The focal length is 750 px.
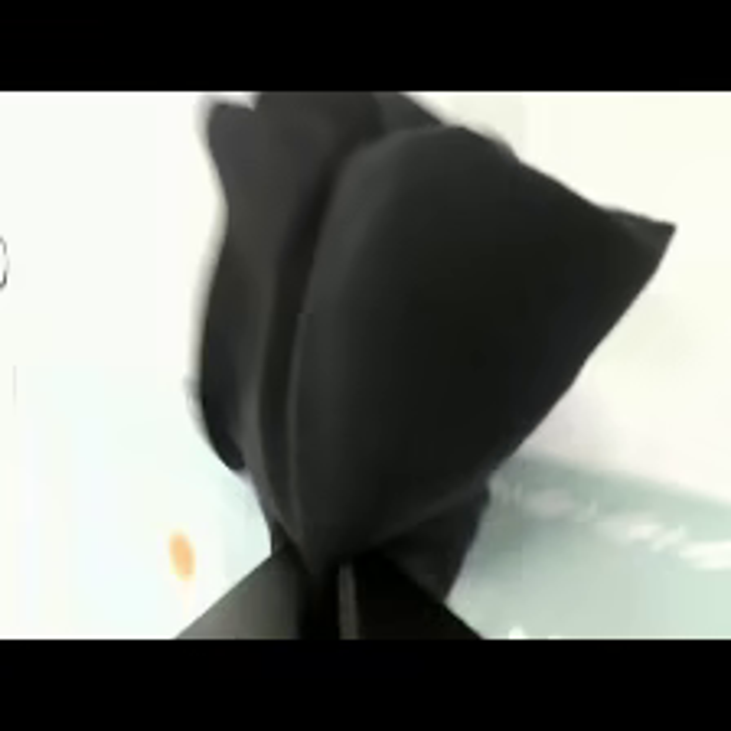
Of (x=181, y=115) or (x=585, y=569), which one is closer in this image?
(x=585, y=569)

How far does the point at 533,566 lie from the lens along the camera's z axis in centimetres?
32.2

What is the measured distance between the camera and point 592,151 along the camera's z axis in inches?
10.83

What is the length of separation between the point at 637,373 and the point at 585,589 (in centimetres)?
9.1

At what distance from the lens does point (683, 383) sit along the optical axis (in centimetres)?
26.2

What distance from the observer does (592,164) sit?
0.905ft

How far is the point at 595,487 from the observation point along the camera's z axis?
0.295 meters

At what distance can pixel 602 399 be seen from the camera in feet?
0.941

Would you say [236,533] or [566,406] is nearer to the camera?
[566,406]

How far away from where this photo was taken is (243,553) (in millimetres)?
491

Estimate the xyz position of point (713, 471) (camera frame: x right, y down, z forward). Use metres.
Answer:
(0.137, 0.022, 0.260)

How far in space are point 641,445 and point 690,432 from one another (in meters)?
0.019

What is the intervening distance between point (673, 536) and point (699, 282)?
0.301ft

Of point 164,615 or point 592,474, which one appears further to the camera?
point 164,615

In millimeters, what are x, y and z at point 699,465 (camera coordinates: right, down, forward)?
(134, 20, 262)

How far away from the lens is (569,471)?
0.303 meters

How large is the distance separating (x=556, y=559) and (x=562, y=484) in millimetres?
33

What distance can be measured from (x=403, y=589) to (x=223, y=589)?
375 millimetres

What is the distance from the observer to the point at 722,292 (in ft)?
0.810

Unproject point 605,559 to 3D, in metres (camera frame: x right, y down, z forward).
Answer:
(0.114, 0.060, 0.295)

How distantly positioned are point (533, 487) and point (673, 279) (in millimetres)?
103
